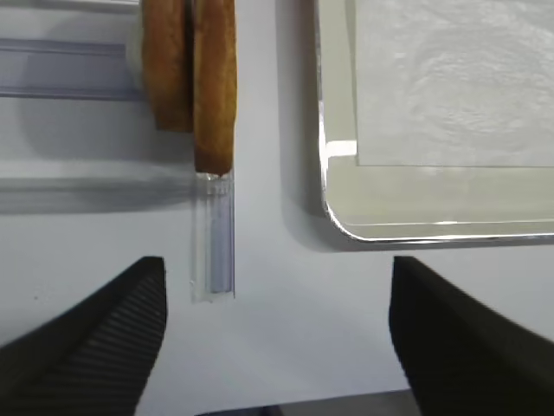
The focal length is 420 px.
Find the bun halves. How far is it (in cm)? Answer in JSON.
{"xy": [212, 78], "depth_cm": 17.8}
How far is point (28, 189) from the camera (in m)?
0.251
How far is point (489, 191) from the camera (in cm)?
30.6
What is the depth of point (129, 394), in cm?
9.6
